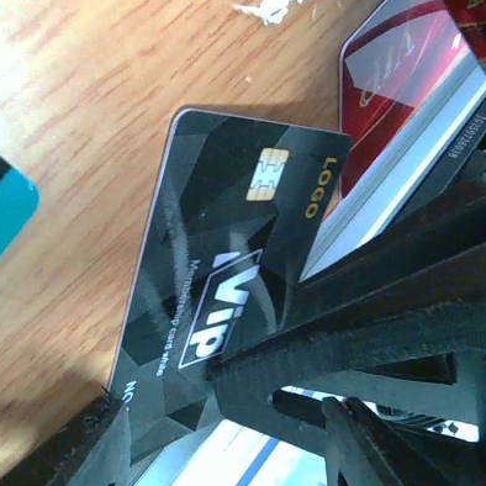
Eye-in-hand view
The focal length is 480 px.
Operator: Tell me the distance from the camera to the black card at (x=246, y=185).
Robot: 9.6 centimeters
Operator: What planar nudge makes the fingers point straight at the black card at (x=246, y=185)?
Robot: 0.3 centimeters to the right, 4.2 centimeters up
